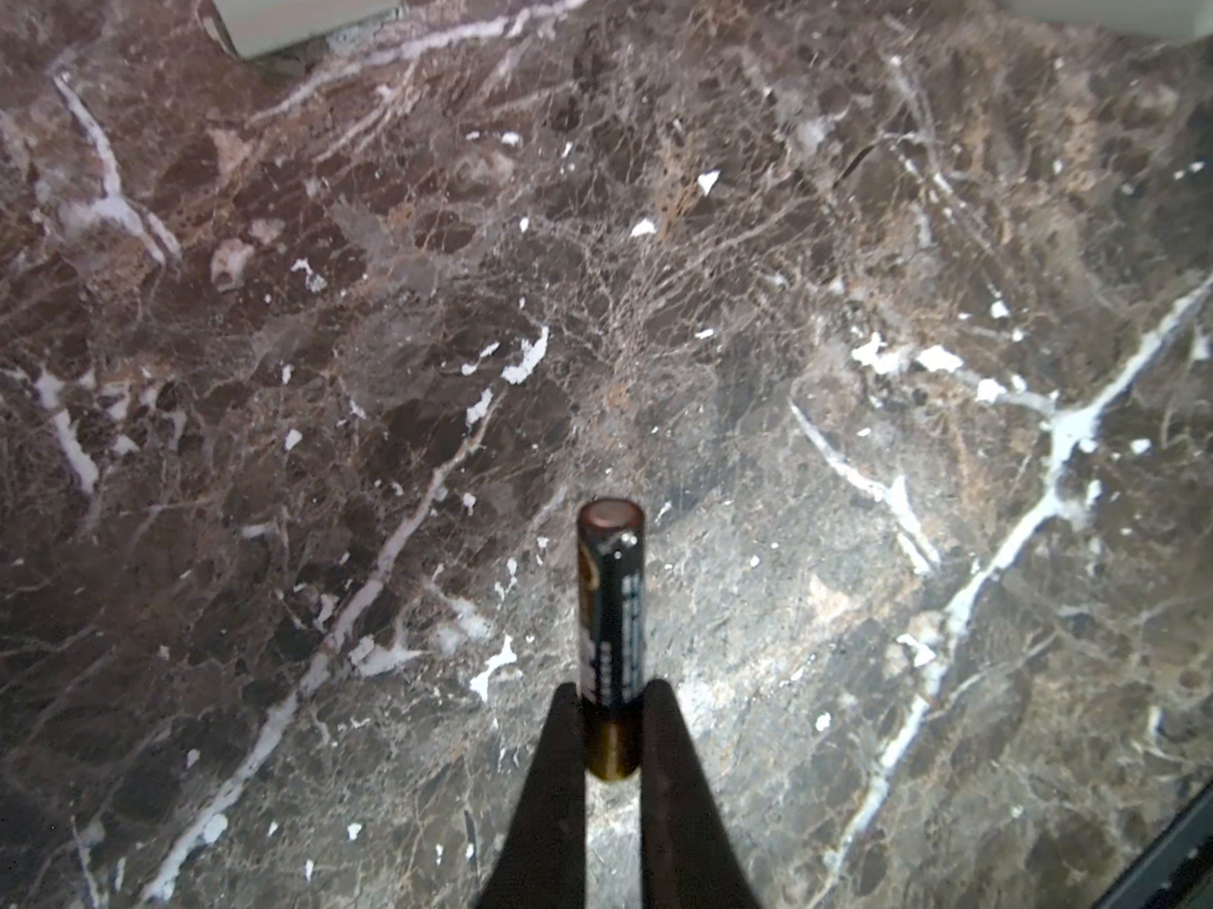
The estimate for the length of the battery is 44 mm.
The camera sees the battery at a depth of 82 mm.
